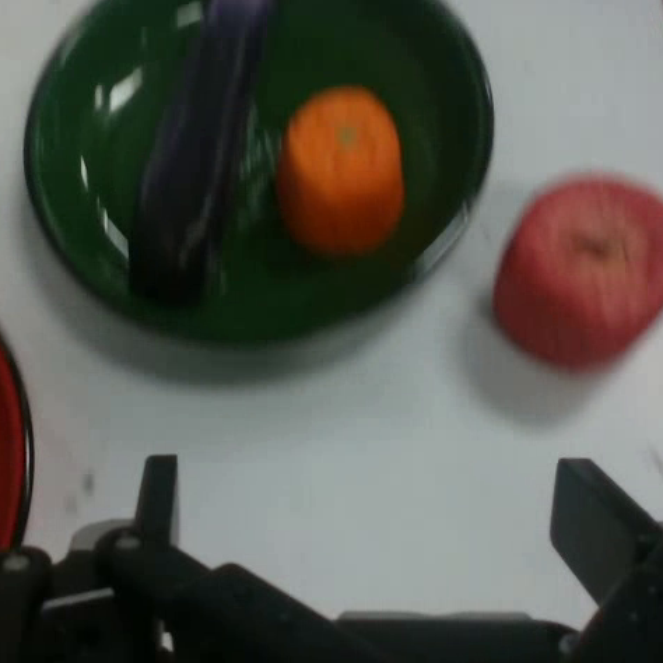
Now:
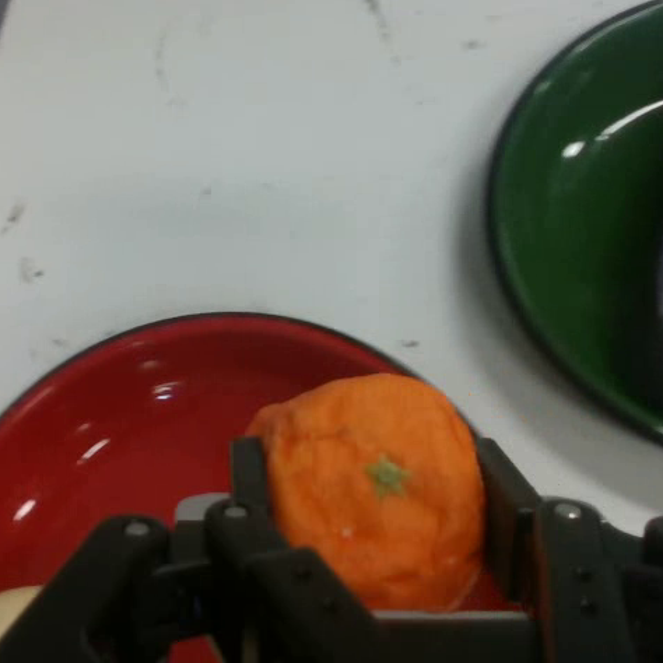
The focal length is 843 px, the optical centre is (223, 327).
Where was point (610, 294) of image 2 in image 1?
[130, 202]
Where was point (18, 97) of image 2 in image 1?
out of view
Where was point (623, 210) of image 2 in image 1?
[149, 133]
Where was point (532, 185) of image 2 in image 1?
[71, 113]
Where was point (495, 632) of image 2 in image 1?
on the gripper
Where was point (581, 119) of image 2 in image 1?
[118, 57]
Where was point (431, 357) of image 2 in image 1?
out of view
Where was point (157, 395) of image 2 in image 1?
out of view
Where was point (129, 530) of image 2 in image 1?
on the gripper
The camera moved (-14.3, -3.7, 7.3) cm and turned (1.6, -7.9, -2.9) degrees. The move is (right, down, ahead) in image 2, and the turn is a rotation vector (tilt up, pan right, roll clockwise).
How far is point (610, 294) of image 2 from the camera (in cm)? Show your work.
In image 1: (130, 202)
Lens distortion: small
Corrected for the turn = (130, 202) rotated by (-1.6, 7.9, 2.9) degrees = (252, 225)
Shift in x = 252 − 610 = -358 px
Pixels from centre = 252 − 223 = 29 px
Depth = (focal length × move right − pixels from centre × move ahead) / shift = (843 × (-14.3) − 29 × 7.3) / (-358) = (-12054.9 − 211.7) / (-358) = -12266.6 / (-358) = 34.3 cm
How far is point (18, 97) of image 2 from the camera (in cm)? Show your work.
In image 1: out of view, so can't triangulate
Estimated depth ≈ 47.4 cm
